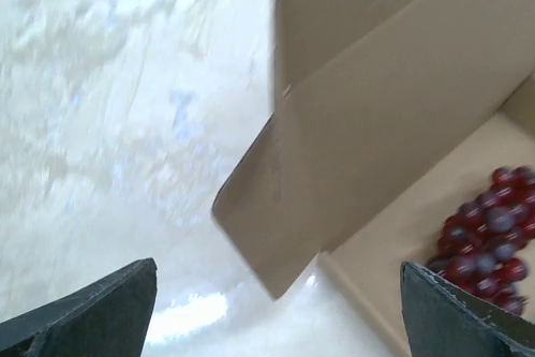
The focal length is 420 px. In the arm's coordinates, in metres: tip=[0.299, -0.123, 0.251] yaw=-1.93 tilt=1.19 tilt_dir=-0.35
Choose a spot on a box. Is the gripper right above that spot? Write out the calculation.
Box: at (415, 44)
Spot straight below the gripper: (291, 318)
Offset right in the picture: about 0.068 m
Offset up in the picture: about 0.121 m
Picture right, in the arm's axes = (cos(yaw), sin(yaw)) = (cos(-1.93), sin(-1.93)) = (-0.352, -0.936)
Picture up, in the arm's axes = (-sin(yaw), cos(yaw)) = (0.936, -0.352)
Move = offset right * picture right + offset up * picture up = 0.068 * (-0.352, -0.936) + 0.121 * (0.936, -0.352) = (0.089, -0.106) m
Target = tip + move = (0.299, -0.123) + (0.089, -0.106) = (0.388, -0.229) m
Distance to move = sqrt(0.089^2 + (-0.106)^2) = 0.138 m
Lined up (within 0.02 m)? 0.138 >= 0.02, so no
